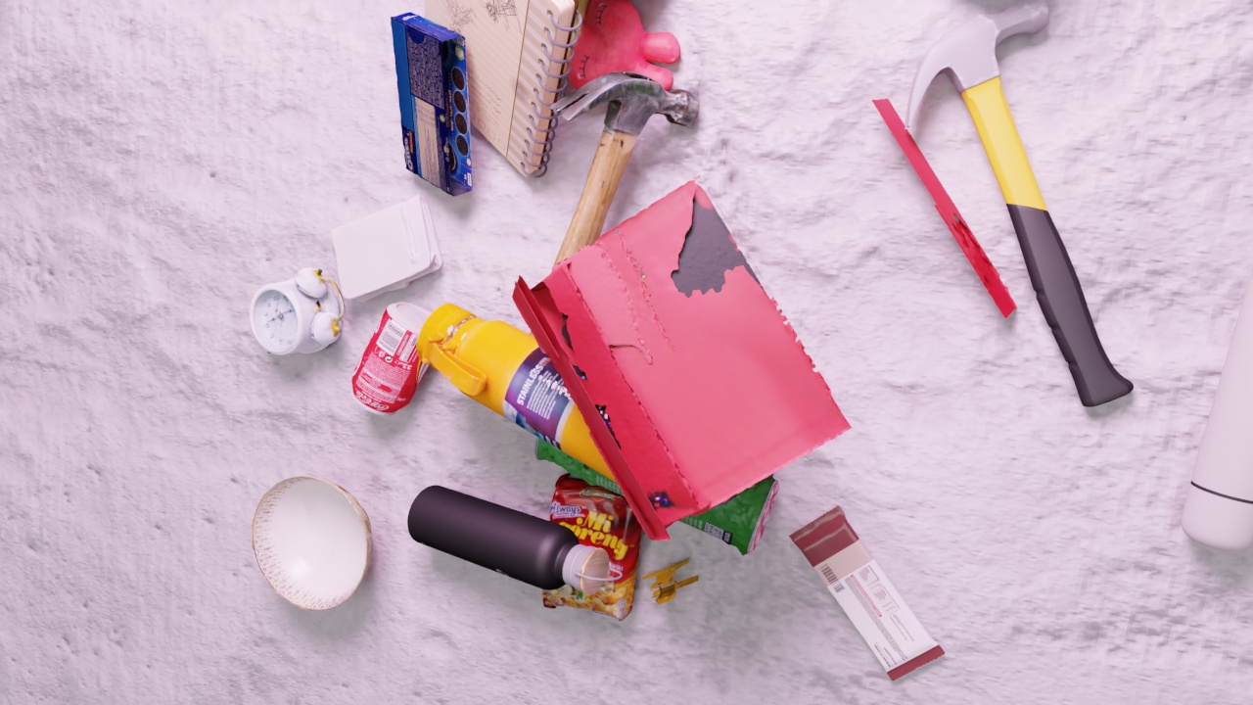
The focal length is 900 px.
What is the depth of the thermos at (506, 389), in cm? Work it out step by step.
Edges: (419, 356), (609, 468)
Real size across the view ~ 19.2 cm
Size in pixels = sqrt((609 - 419)**2 + (468 - 356)**2) = 221 px
Depth = focal length * real size / size in pixels = 900 * 19.2 / 221 = 78.2 cm
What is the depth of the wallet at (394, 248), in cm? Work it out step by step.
Edges: (337, 270), (435, 231)
Real size across the view ~ 10.7 cm
Size in pixels = sqrt((435 - 337)**2 + (270 - 231)**2) = 105 px
Depth = focal length * real size / size in pixels = 900 * 10.7 / 105 = 91.7 cm
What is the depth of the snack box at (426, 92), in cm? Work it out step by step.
Edges: (426, 19), (442, 190)
Real size across the view ~ 16.0 cm
Size in pixels = sqrt((442 - 426)**2 + (190 - 19)**2) = 172 px
Depth = focal length * real size / size in pixels = 900 * 16.0 / 172 = 83.7 cm
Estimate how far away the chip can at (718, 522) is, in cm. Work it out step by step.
Edges: (536, 454), (777, 493)
Real size across the view ~ 22.5 cm
Size in pixels = sqrt((777 - 536)**2 + (493 - 454)**2) = 244 px
Depth = focal length * real size / size in pixels = 900 * 22.5 / 244 = 83.0 cm
